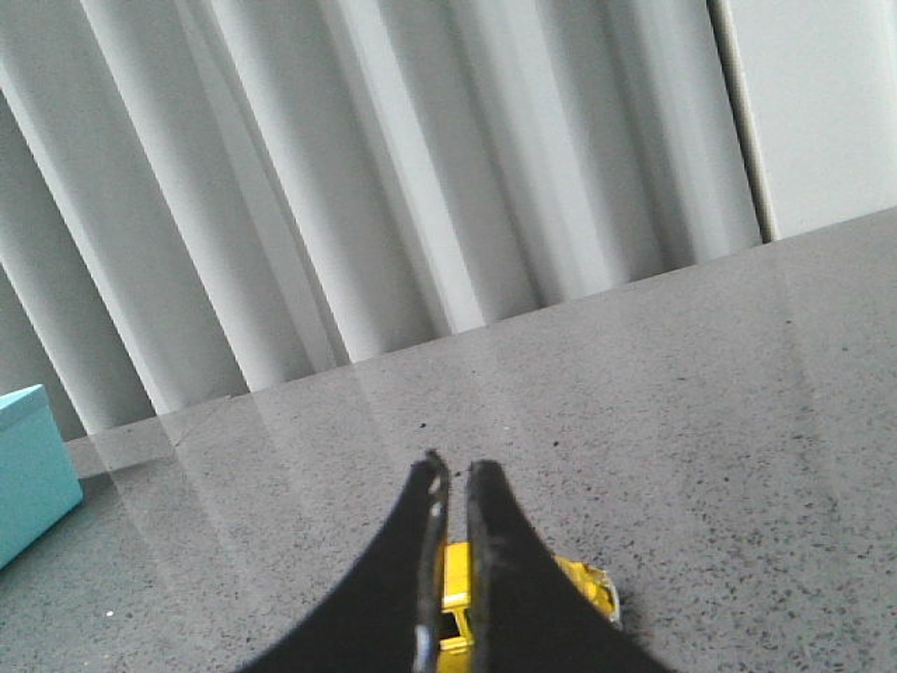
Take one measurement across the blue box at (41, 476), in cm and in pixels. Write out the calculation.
Actual span ≈ 11.2 cm
Endpoints: (41, 386), (41, 533)
Span in pixels = 533 − 386 = 147 px
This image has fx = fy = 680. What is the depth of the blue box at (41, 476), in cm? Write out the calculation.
Distance = focal length × actual span ÷ span in pixels = 680 × 11.2 ÷ 147 = 51.8 cm
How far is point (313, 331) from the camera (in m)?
0.729
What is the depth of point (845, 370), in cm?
35.9
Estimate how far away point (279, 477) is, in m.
0.483
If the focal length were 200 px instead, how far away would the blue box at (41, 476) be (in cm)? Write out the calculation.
Distance = focal length × actual span ÷ span in pixels = 200 × 11.2 ÷ 147 = 15.2 cm
